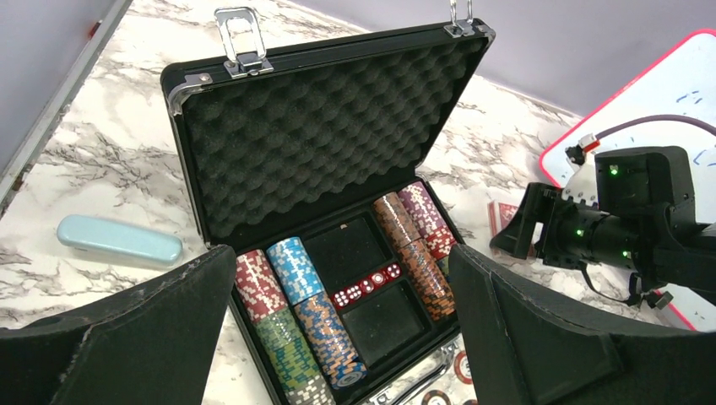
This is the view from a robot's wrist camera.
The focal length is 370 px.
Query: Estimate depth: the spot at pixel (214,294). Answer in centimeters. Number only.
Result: 12.5
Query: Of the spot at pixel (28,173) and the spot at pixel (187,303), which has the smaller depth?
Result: spot at pixel (187,303)
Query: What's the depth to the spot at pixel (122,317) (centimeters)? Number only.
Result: 7.7
